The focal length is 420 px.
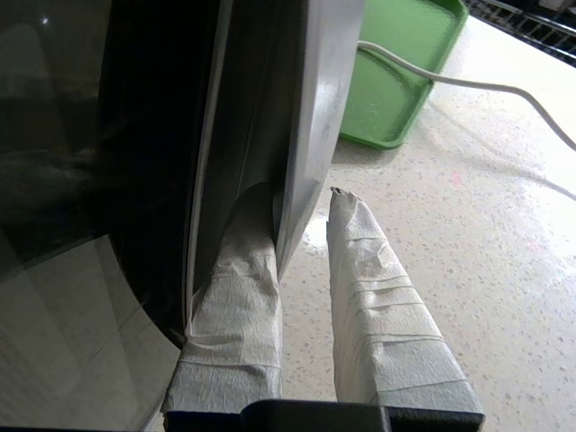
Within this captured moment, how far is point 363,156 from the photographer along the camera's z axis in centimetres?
34.8

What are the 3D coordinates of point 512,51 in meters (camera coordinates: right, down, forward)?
(0.272, -0.201, 0.529)

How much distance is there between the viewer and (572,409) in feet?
0.894

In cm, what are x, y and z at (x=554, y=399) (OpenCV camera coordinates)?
(16.9, 11.7, 27.3)

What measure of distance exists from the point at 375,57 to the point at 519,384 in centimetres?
31.9

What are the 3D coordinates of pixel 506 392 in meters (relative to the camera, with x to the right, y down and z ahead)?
(0.137, 0.111, 0.267)

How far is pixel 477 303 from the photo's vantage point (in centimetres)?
29.7

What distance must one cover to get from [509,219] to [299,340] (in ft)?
0.717

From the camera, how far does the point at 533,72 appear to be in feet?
1.672

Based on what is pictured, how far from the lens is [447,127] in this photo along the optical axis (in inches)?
15.65

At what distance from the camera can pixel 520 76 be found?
1.630 feet

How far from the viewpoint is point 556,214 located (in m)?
0.371

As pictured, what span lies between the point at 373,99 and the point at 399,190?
0.104 metres

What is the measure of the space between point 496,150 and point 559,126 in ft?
0.357

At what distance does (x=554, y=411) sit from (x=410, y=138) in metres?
0.227

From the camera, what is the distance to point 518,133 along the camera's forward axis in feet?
1.395

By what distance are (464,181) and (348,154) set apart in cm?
10.2

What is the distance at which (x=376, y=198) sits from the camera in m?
0.326
